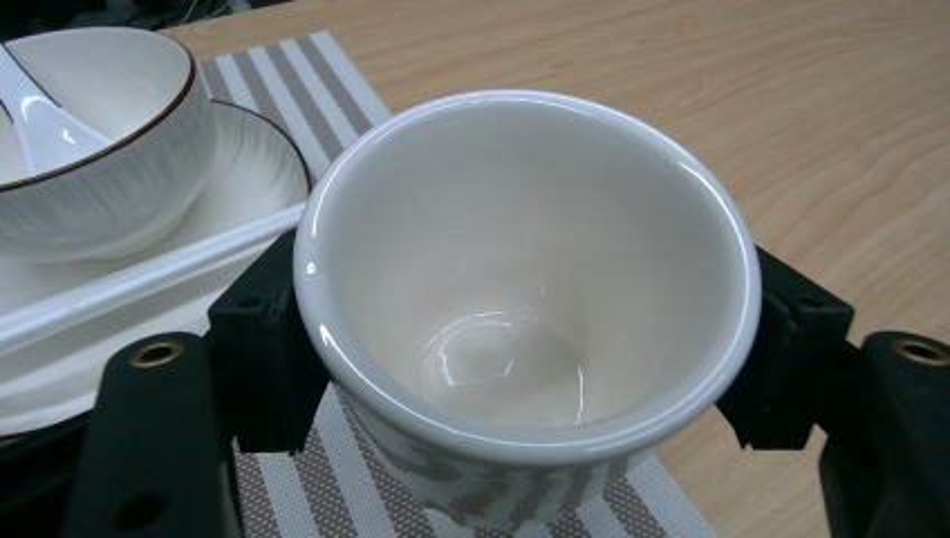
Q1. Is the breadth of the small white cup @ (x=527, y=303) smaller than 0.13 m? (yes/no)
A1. Yes.

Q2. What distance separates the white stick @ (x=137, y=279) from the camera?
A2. 17.8 cm.

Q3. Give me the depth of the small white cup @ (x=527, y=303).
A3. 13.0 cm.

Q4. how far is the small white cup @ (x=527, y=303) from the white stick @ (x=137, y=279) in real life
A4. 14.6 cm.

